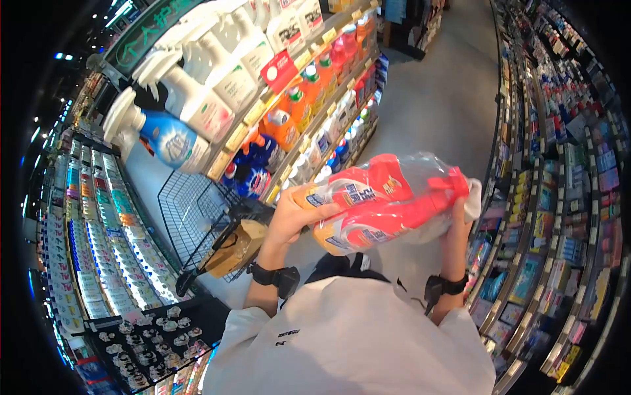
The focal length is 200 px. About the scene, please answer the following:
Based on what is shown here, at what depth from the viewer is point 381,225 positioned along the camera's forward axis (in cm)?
31.1

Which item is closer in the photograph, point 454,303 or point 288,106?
point 454,303

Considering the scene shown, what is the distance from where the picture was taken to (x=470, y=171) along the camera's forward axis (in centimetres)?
184.8

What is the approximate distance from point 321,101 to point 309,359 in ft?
2.56

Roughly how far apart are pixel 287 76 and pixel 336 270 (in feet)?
2.08

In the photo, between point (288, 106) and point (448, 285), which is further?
point (288, 106)

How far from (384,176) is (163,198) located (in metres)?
1.23

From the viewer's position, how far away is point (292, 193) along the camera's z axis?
33.7 centimetres

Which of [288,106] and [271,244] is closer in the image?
[271,244]

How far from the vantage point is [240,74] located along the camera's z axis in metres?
0.34

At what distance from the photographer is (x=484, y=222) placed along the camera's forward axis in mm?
1208

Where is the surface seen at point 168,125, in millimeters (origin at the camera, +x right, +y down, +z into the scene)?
(-305, -144, 269)

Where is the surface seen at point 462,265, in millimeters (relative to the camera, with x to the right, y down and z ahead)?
(249, 118, 306)

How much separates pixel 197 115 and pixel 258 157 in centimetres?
32.0

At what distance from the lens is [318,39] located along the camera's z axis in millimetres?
449

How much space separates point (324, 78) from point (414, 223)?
0.61 meters

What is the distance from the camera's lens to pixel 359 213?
315 mm

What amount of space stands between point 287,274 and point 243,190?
419mm

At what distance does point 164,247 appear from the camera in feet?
5.21

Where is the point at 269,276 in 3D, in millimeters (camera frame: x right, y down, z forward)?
(-113, 140, 350)

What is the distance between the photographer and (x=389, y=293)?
1.346 feet
